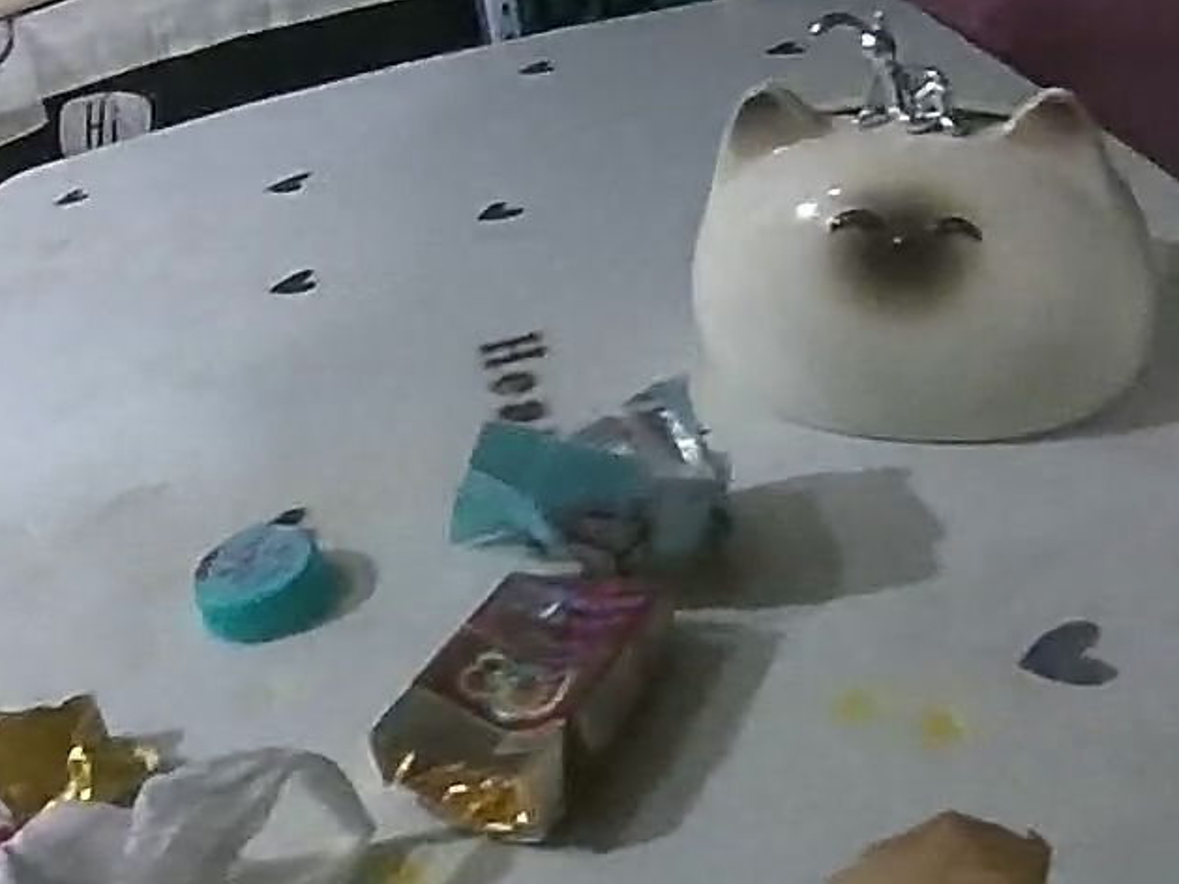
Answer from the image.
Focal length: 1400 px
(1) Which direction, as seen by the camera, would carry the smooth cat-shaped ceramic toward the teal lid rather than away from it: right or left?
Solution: left
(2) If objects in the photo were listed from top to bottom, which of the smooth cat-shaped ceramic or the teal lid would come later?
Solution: the teal lid
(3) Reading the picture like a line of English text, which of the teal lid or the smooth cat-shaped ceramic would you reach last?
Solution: the smooth cat-shaped ceramic
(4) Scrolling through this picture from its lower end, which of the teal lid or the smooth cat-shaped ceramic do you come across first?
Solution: the teal lid
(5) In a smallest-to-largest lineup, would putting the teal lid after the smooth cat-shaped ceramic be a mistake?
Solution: yes
